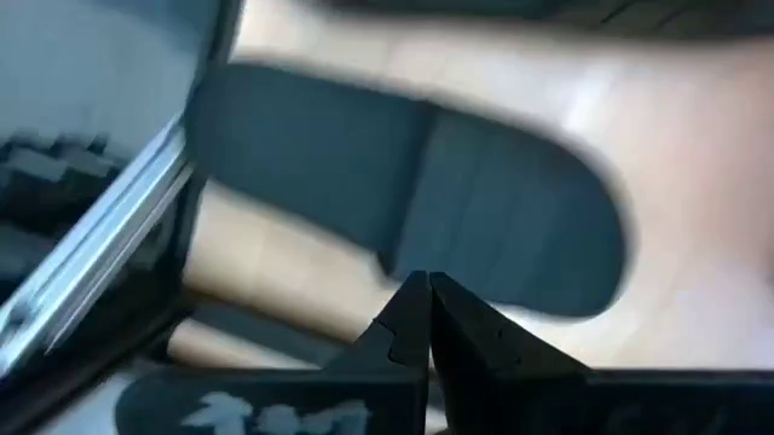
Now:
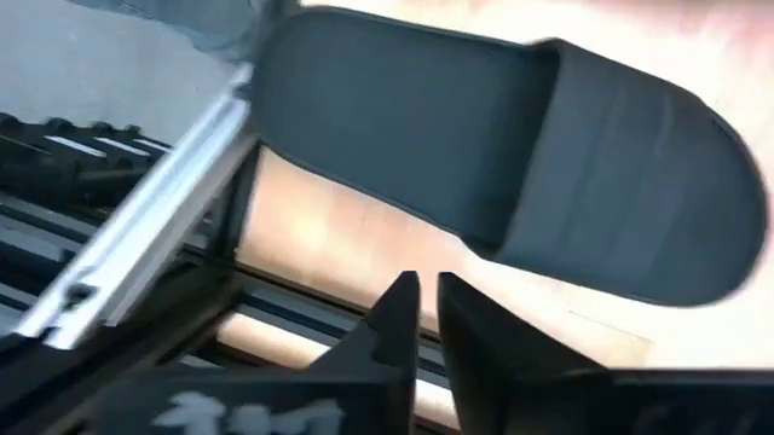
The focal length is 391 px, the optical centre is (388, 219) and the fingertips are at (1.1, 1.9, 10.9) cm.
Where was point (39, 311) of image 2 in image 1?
out of view
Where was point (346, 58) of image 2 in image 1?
[269, 105]
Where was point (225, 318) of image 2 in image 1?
[171, 332]
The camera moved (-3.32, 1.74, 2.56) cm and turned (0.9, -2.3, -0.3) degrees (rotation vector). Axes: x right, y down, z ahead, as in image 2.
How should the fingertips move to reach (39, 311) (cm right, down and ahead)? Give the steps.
Same point in image 1: out of view, so can't triangulate
Depth ≈ 13.3 cm
Right of the camera ≈ -12.1 cm
Down from the camera ≈ 3.2 cm
From the fingertips = (right, down, depth) - fingertips = (-12.1, 3.2, 13.3) - (1.1, 1.9, 10.9) = (-13.2, 1.3, 2.4) cm
Between the fingers? no
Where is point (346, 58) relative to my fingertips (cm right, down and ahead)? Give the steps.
Same point in image 1: (269, 105)
Lens distortion: small
Corrected for the turn = (269, 105) rotated by (-0.9, 2.3, 0.3) degrees = (287, 112)
Shift in x = 287 - 346 = -59 px
Pixels from centre = 287 - 388 = -101 px
Depth = (focal length × move right - pixels from centre × move ahead) / shift = (391 × (-3.32) - (-101) × 2.56) / (-59) = (-1298.12 - (-258.56)) / (-59) = -1039.56 / (-59) = 17.6 cm
Right of the camera = (x - centre x) × depth / focal length = (346 - 388) × 17.6 / 391 = -1.9 cm
Down from the camera = (y - centre y) × depth / focal length = (58 - 219) × 17.6 / 391 = -7.2 cm
From the fingertips = (right, down, depth) - fingertips = (-1.9, -7.2, 17.6) - (1.1, 1.9, 10.9) = (-3.0, -9.1, 6.7) cm
Between the fingers? no
